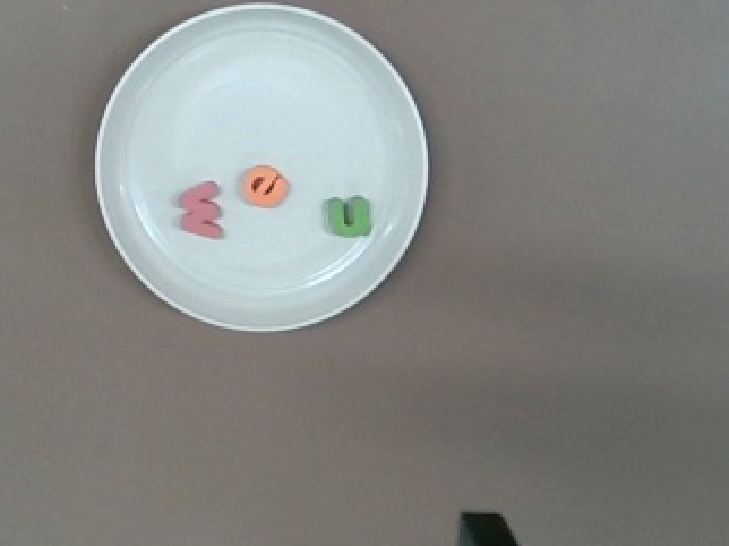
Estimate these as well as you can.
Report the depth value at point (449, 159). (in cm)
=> 54.9 cm
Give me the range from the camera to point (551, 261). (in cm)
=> 57.3 cm
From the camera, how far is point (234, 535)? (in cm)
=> 60.9 cm
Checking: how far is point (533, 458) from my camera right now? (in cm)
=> 61.0 cm
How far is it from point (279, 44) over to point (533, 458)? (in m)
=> 0.321 m
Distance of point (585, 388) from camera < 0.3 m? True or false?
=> false
